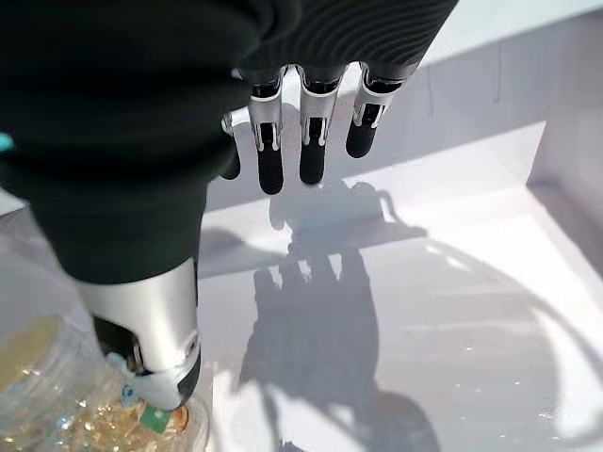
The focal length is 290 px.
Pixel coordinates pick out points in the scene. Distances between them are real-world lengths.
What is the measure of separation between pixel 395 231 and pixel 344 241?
35 mm

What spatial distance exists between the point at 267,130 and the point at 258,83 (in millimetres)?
26

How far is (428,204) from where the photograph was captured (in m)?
0.190

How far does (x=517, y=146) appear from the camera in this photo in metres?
0.151

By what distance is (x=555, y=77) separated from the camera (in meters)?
0.117

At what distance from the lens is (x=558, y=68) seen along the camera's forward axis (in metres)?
0.114

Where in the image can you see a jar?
[57,395]

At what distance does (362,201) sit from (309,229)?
4.6 cm

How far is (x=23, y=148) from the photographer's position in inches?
1.76

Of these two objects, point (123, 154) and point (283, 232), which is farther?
point (283, 232)

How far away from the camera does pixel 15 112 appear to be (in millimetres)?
40

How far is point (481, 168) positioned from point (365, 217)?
7.4 cm

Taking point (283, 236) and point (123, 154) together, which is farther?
point (283, 236)

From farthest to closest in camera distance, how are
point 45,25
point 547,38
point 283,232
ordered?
point 283,232, point 547,38, point 45,25

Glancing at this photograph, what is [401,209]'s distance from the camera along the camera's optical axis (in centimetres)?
19.5

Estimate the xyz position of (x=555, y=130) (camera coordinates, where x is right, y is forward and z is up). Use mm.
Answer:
(125, 141, 47)

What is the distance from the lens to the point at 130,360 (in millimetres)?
69

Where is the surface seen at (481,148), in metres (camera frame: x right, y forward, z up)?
(0.098, 0.154, 0.042)
